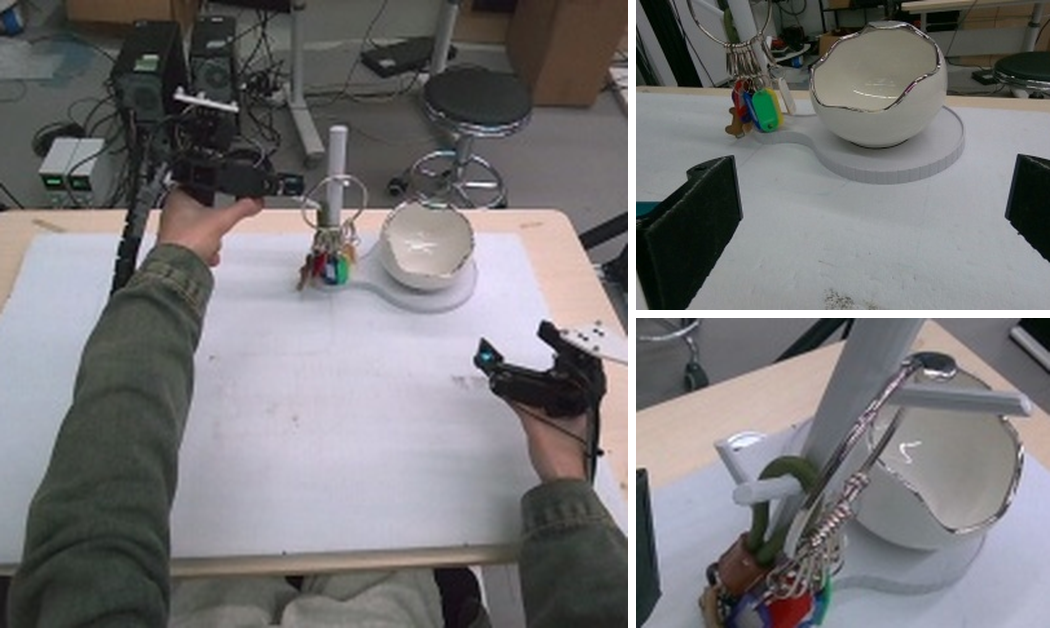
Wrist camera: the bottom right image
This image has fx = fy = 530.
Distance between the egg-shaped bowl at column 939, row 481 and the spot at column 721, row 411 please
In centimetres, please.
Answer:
Approximately 19 cm
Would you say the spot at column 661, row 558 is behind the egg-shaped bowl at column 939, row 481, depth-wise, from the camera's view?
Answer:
No
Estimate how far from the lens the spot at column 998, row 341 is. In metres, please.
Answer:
Approximately 2.01 m
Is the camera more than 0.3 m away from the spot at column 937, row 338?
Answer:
Yes
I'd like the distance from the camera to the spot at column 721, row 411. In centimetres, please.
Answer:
Approximately 44 cm
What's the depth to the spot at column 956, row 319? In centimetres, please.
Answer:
Approximately 200 cm
